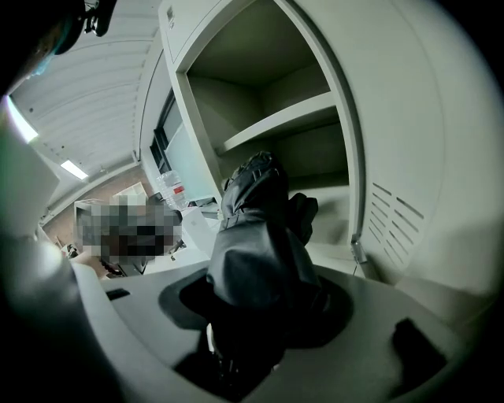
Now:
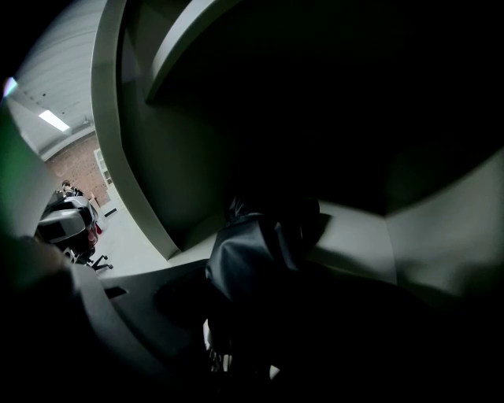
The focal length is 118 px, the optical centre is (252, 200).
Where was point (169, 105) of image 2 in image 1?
[227, 156]
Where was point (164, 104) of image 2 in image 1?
[225, 156]
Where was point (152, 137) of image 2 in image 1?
[224, 171]
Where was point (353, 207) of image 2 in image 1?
[332, 186]
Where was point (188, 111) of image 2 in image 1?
[235, 157]
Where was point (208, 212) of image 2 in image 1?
hidden
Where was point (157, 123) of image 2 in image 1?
[225, 165]
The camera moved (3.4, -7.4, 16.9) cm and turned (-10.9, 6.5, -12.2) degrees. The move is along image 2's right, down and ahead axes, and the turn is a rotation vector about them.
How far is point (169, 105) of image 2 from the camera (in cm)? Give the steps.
Match in image 1: (227, 156)
Lens distortion: too large to triangulate
Estimated depth ~ 10.6 cm
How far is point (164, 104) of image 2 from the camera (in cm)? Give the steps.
Match in image 1: (225, 156)
Lens distortion: too large to triangulate
Estimated depth ~ 10.1 cm
